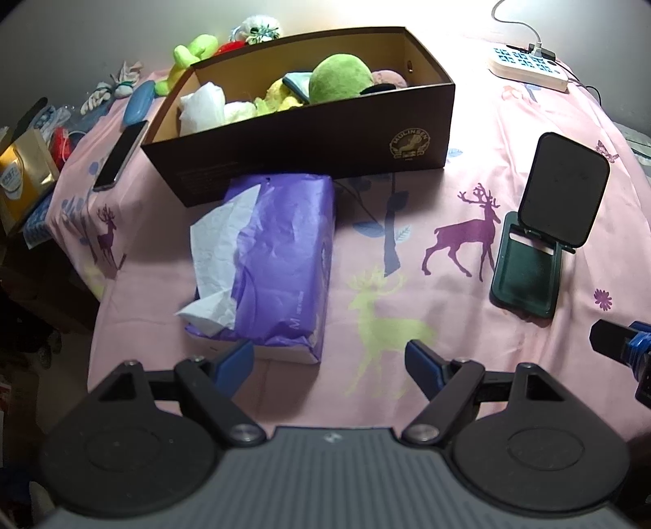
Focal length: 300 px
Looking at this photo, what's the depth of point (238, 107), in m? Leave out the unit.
0.340
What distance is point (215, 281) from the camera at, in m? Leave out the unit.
0.209
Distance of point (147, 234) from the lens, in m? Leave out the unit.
0.336
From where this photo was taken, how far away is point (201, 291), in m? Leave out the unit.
0.209
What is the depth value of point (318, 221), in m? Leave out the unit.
0.234
